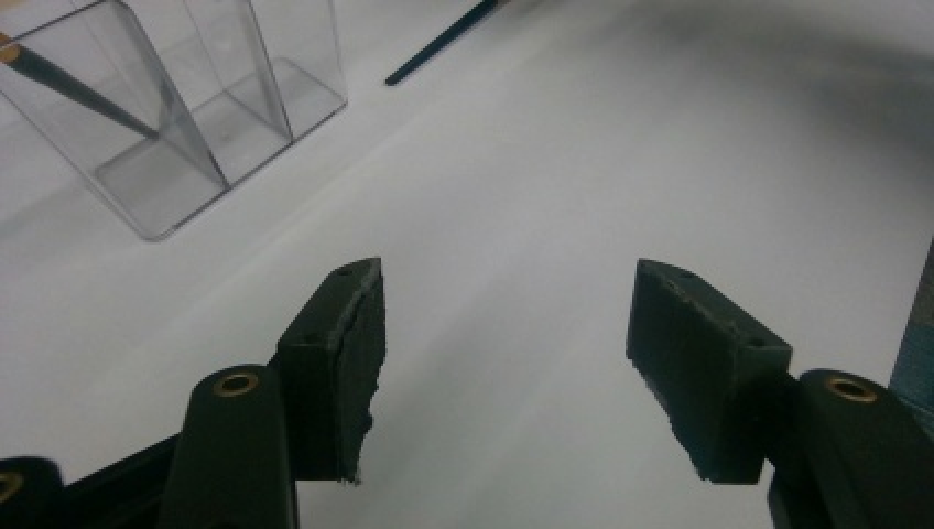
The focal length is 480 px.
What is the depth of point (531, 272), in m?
0.230
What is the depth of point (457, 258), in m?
0.229
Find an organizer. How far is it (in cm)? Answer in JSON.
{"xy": [170, 89], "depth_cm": 17.7}
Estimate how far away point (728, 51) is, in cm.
32.6
